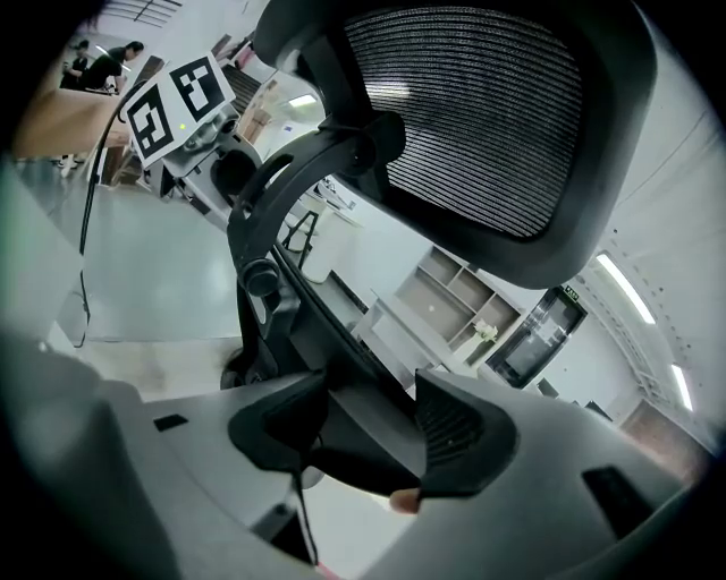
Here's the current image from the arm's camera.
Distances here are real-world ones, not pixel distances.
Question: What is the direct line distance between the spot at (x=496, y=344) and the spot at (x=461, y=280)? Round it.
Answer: 2 ft

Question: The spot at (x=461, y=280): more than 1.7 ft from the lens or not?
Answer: yes

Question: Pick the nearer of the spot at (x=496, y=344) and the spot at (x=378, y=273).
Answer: the spot at (x=496, y=344)

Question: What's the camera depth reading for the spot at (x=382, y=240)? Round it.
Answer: 5 ft

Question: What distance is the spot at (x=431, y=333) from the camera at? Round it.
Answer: 4 ft

